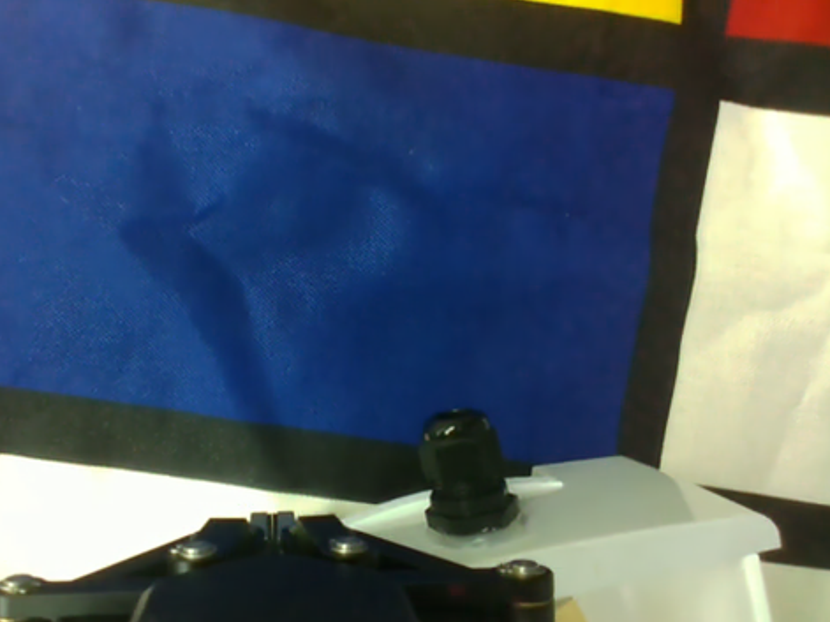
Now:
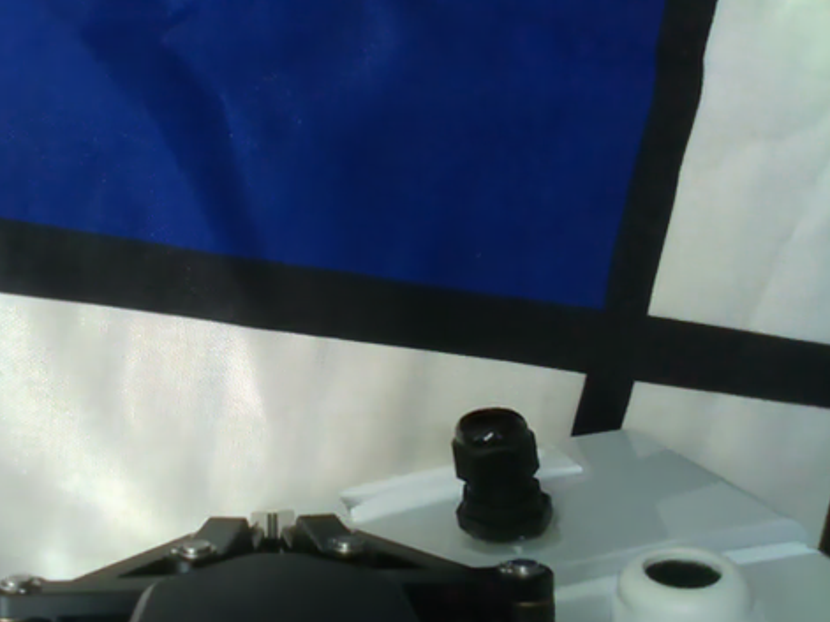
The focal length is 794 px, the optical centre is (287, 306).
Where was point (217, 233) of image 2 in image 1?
[238, 403]
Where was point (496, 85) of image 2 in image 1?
[496, 265]
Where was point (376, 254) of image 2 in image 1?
[388, 421]
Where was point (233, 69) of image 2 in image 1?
[253, 257]
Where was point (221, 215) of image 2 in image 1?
[242, 387]
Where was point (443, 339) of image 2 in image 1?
hidden
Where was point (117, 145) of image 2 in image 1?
[148, 325]
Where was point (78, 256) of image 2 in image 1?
[111, 425]
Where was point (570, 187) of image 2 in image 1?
[572, 357]
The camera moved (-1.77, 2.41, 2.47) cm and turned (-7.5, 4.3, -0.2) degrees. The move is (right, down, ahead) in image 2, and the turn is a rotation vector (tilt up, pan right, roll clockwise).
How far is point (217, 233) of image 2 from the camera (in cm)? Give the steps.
Match in image 1: (238, 403)
Lens distortion: small
Without the rotation = (238, 403) rotated by (7.5, -4.3, 0.2) degrees = (178, 299)
Shift in y = 299 - 233 = 66 px
Pixels from centre = 299 - 306 = -7 px
Depth = (focal length * move down - pixels from centre * move ahead) / shift = (794 * 2.41 - (-7) * 2.47) / 66 = (1913.54 - (-17.29)) / 66 = 1930.83 / 66 = 29.3 cm
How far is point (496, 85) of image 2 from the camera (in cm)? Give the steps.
Match in image 1: (496, 265)
Lens distortion: small
Without the rotation = (496, 265) rotated by (7.5, -4.3, 0.2) degrees = (436, 162)
Shift in y = 162 - 85 = 77 px
Pixels from centre = 162 - 306 = -144 px
Depth = (focal length * move down - pixels from centre * move ahead) / shift = (794 * 2.41 - (-144) * 2.47) / 77 = (1913.54 - (-355.68)) / 77 = 2269.22 / 77 = 29.5 cm
